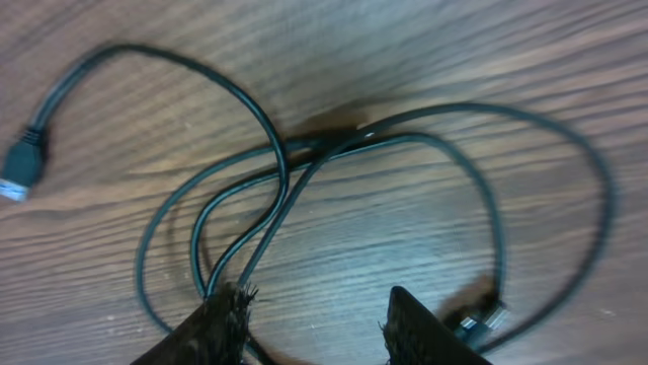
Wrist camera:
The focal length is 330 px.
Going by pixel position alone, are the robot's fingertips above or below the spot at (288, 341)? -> above
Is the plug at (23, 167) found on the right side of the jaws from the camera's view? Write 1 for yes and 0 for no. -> 0
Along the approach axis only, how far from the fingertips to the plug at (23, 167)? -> 9.1 centimeters
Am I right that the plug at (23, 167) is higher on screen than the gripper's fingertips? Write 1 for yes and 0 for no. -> 1
